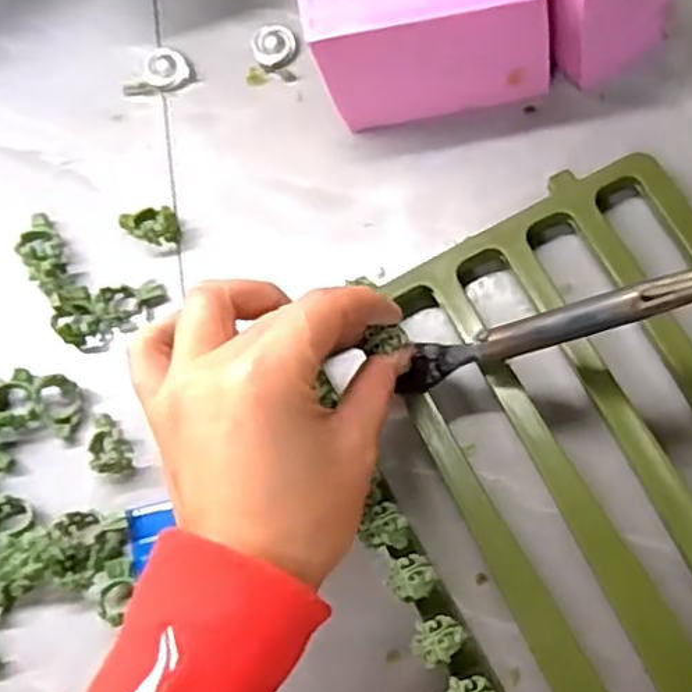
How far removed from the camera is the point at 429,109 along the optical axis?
0.426 metres

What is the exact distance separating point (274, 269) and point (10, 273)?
0.135 meters

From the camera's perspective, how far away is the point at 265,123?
45.6 cm

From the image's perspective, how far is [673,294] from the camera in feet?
0.932

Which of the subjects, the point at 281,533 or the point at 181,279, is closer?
the point at 281,533

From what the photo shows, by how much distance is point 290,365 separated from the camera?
0.291 metres

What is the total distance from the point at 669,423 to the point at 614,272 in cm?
7.7

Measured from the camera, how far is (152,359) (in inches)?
13.00

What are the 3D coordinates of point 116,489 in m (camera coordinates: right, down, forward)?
(-0.104, 0.072, 0.409)

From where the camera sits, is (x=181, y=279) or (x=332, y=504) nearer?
(x=332, y=504)

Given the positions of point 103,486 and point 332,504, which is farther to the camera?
point 103,486

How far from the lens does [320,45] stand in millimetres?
388

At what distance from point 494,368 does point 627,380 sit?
6.7 centimetres

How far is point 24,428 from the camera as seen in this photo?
0.427 m

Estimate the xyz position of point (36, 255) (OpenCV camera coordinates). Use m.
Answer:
(-0.142, -0.039, 0.445)

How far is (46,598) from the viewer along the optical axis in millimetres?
401

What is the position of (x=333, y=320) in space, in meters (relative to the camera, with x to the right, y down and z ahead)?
(-0.001, -0.007, 0.309)

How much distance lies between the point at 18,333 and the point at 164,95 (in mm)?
146

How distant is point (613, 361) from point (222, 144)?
0.235 meters

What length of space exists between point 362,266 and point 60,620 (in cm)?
22.1

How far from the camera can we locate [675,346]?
0.333 meters
